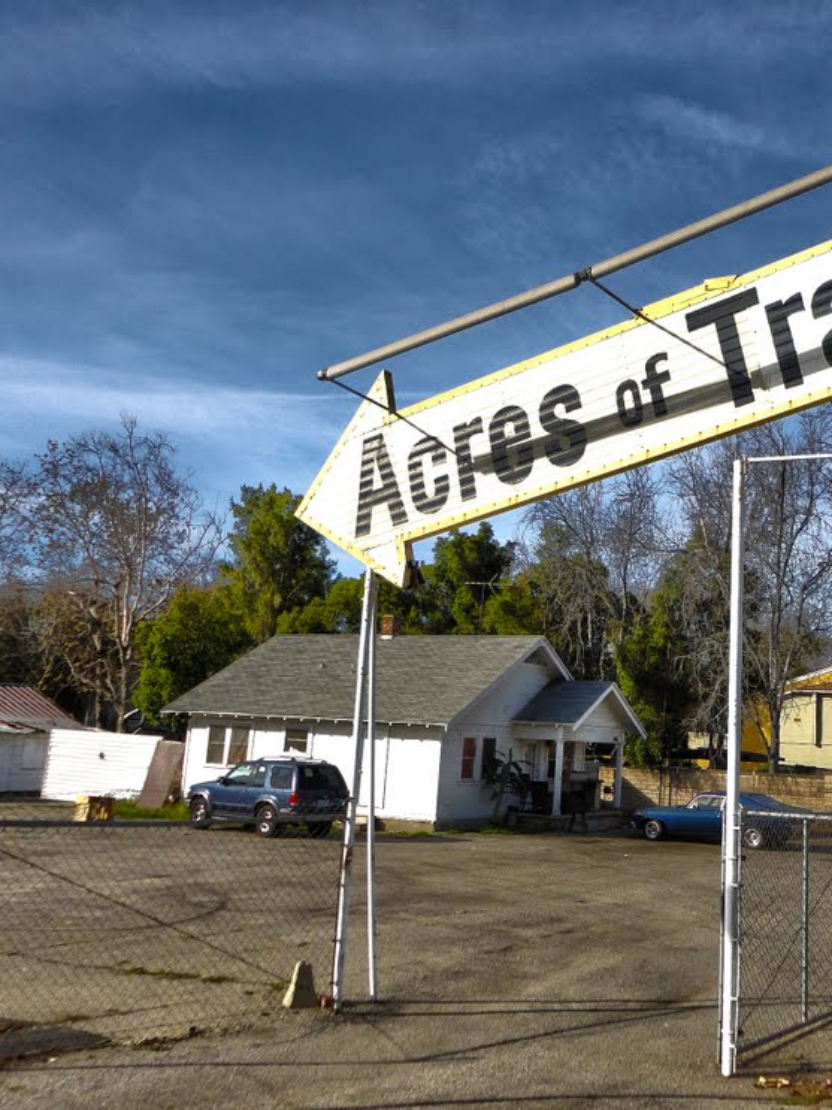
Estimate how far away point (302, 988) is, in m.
7.75
